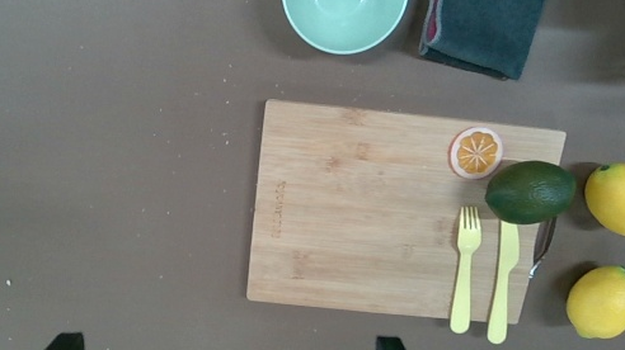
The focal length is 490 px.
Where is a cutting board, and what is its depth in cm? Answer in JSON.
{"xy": [361, 195], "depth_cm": 54.9}
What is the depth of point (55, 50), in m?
0.530
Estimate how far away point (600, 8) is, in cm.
51.2
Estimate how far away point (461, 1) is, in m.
0.491
